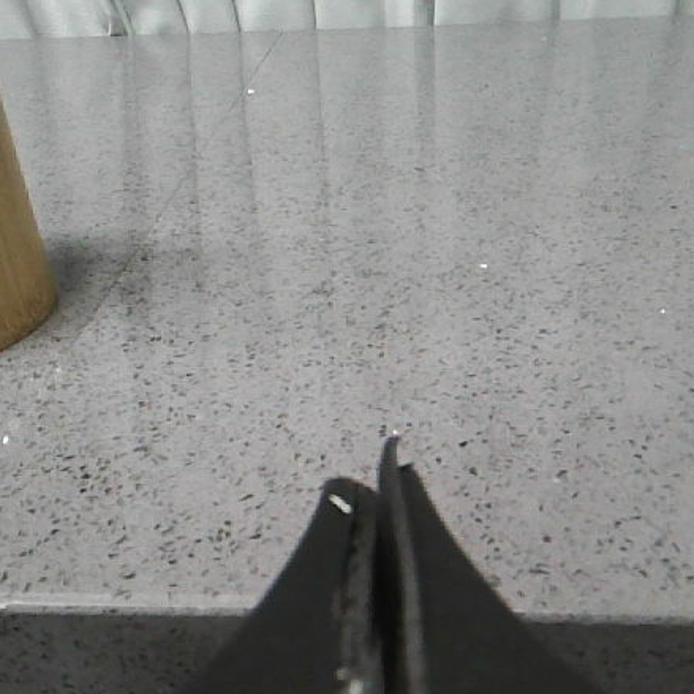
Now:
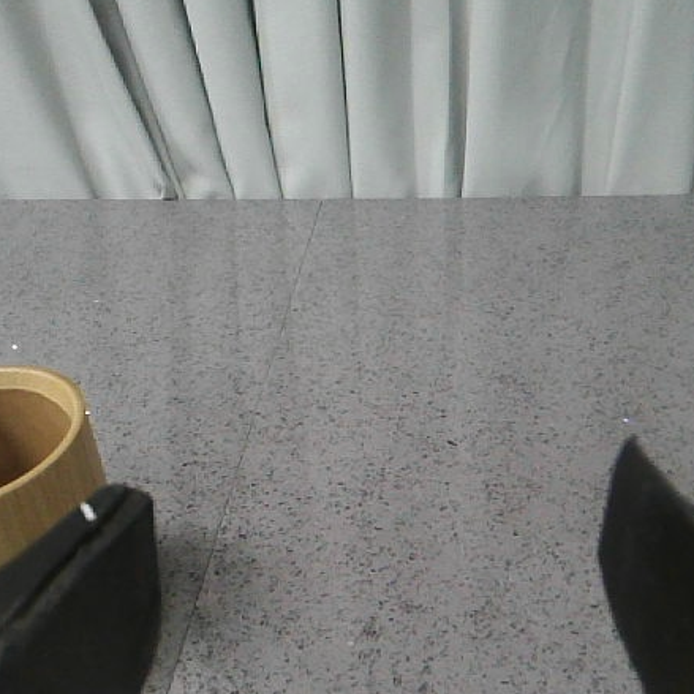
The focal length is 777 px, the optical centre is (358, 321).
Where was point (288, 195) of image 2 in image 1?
[246, 27]
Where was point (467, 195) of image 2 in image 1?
[438, 23]
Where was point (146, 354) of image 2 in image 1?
[78, 126]
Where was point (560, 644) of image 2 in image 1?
[540, 292]
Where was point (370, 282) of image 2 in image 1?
[332, 77]
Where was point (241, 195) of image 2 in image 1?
[195, 29]
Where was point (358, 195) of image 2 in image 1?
[321, 24]
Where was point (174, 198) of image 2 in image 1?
[123, 34]
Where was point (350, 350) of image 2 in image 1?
[307, 118]
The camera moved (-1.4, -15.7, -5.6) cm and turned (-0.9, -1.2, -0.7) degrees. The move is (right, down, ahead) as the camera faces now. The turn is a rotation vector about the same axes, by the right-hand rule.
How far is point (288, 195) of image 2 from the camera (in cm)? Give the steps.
Same point in image 1: (246, 27)
Lens distortion: small
Corrected for the turn = (246, 27) rotated by (0.9, 1.2, 0.7) degrees = (266, 13)
Parallax in y = 13 − 195 = -182 px
Pixels from centre = 13 − 321 = -308 px
Depth = (focal length × move down − pixels from centre × move ahead) ÷ parallax = (777 × (-15.7) − (-308) × (-5.6)) ÷ (-182) = (-12198.9 − 1724.8) ÷ (-182) = -13923.7 ÷ (-182) = 76.5 cm
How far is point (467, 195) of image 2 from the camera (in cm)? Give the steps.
Same point in image 1: (438, 23)
Lens distortion: small
Corrected for the turn = (438, 23) rotated by (0.9, 1.2, 0.7) degrees = (459, 9)
Parallax in y = 9 − 195 = -186 px
Pixels from centre = 9 − 321 = -312 px
Depth = (focal length × move down − pixels from centre × move ahead) ÷ parallax = (777 × (-15.7) − (-312) × (-5.6)) ÷ (-186) = (-12198.9 − 1747.2) ÷ (-186) = -13946.1 ÷ (-186) = 75.0 cm
